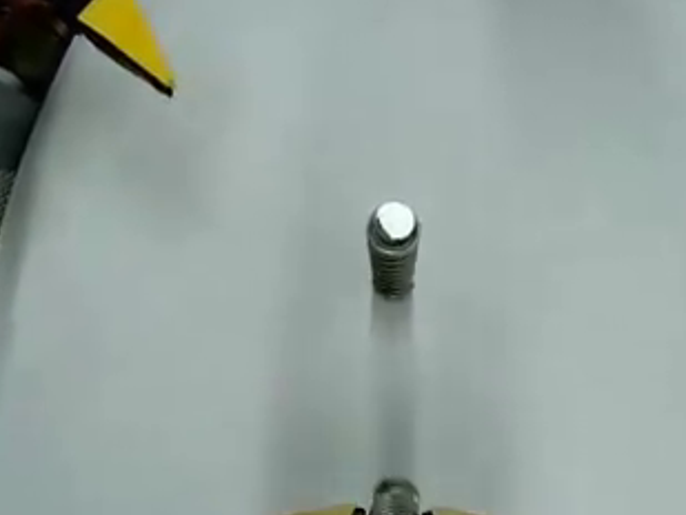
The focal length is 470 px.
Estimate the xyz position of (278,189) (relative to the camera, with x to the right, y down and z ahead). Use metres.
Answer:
(-0.029, -0.030, 0.206)

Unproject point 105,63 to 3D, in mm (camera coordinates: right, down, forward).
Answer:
(-151, -126, 254)

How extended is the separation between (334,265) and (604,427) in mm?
129

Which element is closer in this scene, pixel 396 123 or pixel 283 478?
pixel 283 478

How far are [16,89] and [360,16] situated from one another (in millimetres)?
222

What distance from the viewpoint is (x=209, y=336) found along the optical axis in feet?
0.61

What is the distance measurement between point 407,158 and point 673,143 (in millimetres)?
144

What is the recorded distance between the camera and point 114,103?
23.9 centimetres

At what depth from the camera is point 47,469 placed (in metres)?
0.17

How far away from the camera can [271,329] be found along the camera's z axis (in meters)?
0.18

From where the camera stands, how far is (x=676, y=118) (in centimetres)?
20.3

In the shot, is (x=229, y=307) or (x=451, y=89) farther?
(x=451, y=89)

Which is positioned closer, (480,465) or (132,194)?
(480,465)

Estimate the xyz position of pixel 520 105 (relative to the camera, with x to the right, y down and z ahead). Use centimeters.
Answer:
(8.5, -7.6, 21.0)

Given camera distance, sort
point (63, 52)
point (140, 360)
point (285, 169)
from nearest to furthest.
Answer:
point (140, 360), point (285, 169), point (63, 52)

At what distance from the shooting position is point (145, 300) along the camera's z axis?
195mm

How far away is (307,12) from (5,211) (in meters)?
0.21

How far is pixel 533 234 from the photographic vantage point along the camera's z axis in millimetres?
188

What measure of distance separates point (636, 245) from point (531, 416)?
0.301ft

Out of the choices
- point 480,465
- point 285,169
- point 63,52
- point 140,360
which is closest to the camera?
point 480,465

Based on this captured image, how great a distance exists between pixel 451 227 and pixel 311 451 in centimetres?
10.6

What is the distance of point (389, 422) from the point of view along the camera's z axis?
0.17m

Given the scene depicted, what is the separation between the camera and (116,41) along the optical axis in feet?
0.44
